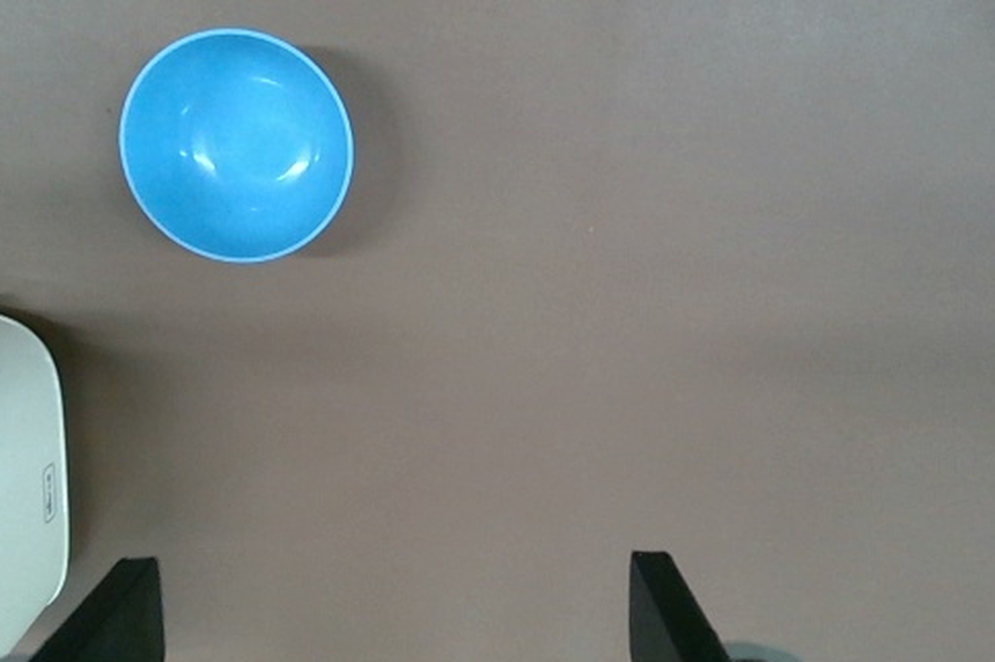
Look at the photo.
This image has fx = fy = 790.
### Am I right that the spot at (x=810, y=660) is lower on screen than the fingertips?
Yes.

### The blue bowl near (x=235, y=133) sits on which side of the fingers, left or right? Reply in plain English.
Relative to the gripper, the blue bowl is on the left.

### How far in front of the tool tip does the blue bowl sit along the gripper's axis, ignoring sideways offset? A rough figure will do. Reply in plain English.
Measured along the approach axis, the fingertips are short of the blue bowl by 34 centimeters.

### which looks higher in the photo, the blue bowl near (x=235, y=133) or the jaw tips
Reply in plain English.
In the photo, the blue bowl near (x=235, y=133) appears higher than the jaw tips.

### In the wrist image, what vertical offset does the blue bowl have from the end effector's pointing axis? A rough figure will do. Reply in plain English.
Viewed through the wrist-mounted camera, the blue bowl is displaced vertically from the gripper's boresight by 12 centimeters up.

